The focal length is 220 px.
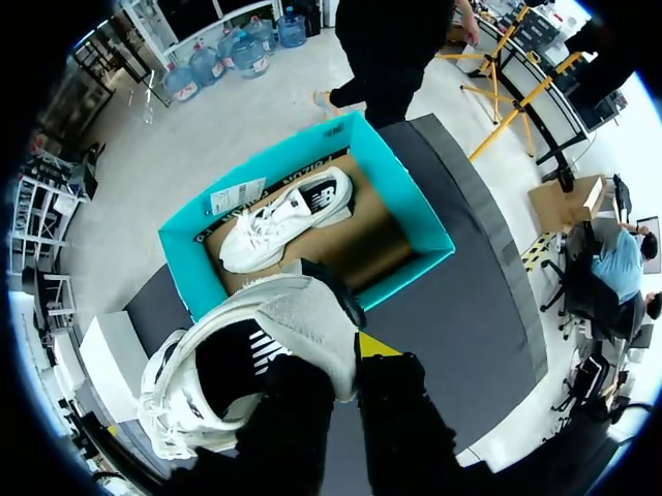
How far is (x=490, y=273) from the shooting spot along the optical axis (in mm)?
456

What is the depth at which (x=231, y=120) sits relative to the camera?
4.150ft

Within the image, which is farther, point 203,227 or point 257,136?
point 257,136

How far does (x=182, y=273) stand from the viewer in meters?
0.294

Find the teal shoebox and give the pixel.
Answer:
[409,197]

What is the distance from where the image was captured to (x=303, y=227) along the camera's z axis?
0.352 meters

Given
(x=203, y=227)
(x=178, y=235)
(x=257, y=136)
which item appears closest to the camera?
(x=178, y=235)

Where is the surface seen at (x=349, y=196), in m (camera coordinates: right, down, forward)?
(0.005, -0.102, 0.375)

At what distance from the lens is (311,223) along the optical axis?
355mm

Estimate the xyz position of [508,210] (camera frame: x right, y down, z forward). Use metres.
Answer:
(1.241, -0.338, 1.305)

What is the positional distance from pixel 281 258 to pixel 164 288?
1.139ft

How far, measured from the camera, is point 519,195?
1.322 meters

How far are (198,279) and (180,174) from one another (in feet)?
4.834

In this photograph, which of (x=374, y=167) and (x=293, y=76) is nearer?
(x=374, y=167)

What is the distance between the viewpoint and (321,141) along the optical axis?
0.345m

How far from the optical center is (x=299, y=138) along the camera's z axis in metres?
0.307

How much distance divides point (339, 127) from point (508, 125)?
7.054 feet

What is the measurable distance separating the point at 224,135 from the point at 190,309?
5.016 ft
